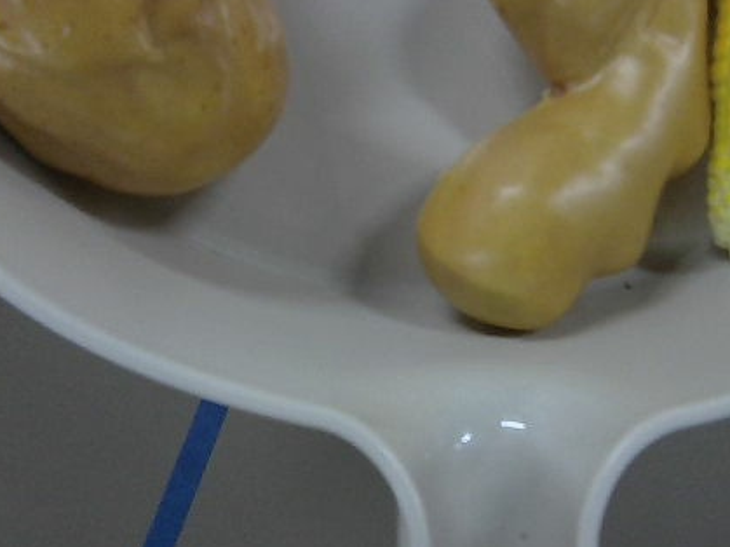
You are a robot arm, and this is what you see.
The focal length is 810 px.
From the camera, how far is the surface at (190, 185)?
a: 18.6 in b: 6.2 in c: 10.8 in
b: 6.2 in
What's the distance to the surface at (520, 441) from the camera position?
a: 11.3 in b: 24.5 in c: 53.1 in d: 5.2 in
d: 5.2 in
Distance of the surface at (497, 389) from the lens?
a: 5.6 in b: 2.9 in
a: 5.6 in
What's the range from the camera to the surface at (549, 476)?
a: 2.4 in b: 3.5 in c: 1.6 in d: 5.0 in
d: 5.0 in
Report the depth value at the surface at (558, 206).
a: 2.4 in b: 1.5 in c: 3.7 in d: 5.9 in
d: 5.9 in
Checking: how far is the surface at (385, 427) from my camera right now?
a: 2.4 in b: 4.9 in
b: 4.9 in
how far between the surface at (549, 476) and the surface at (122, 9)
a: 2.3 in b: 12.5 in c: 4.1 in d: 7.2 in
c: 4.1 in
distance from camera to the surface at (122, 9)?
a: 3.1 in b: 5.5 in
b: 5.5 in
